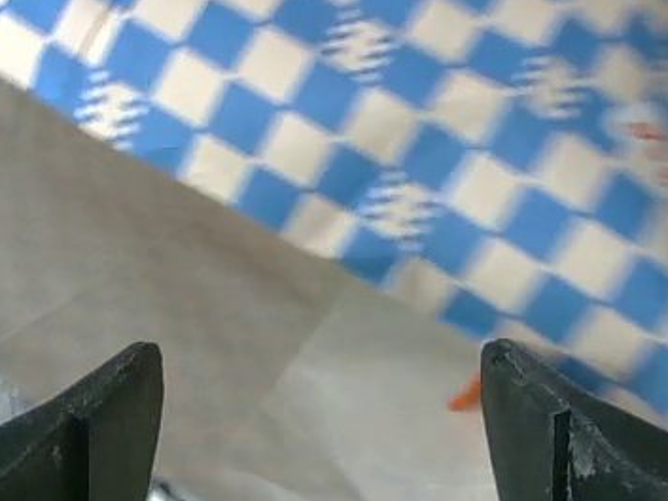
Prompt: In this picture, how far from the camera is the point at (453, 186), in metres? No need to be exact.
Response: 0.15 metres

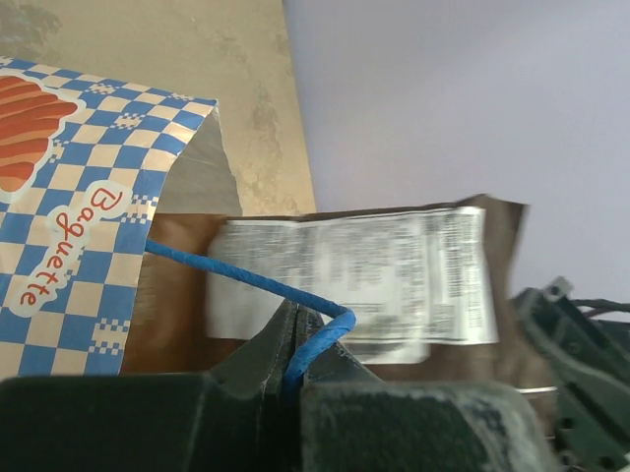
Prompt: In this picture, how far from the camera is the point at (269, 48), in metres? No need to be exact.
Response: 0.76 metres

